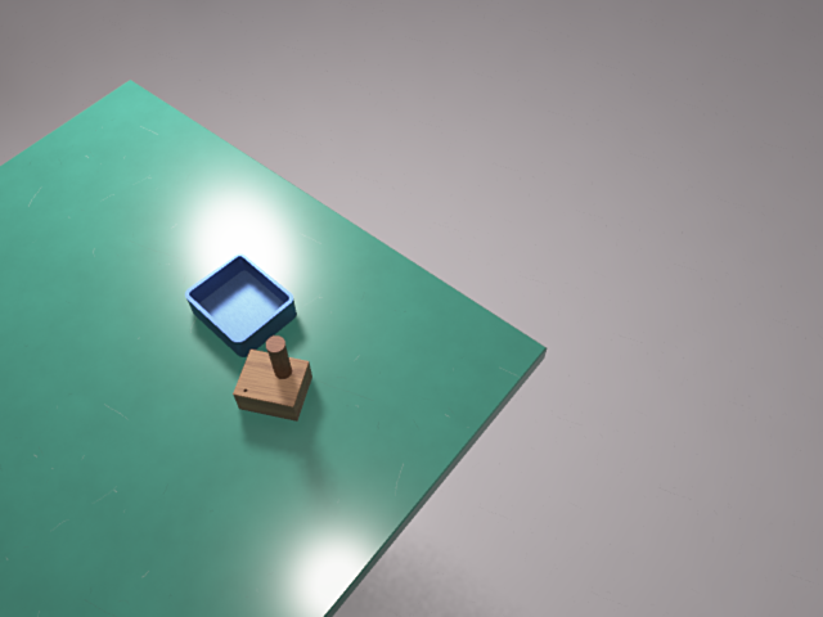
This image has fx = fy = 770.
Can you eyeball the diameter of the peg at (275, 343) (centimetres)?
2.1

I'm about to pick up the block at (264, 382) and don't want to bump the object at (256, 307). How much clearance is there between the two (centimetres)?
1.7

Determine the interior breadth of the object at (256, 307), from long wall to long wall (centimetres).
8.5

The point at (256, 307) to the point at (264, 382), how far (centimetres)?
13.4

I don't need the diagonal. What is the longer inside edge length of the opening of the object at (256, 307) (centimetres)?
10.0

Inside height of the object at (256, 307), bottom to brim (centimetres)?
3.2

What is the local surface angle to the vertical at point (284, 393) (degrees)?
90

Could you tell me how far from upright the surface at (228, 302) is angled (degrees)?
90

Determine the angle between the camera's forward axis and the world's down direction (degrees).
34

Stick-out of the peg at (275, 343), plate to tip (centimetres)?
6.2

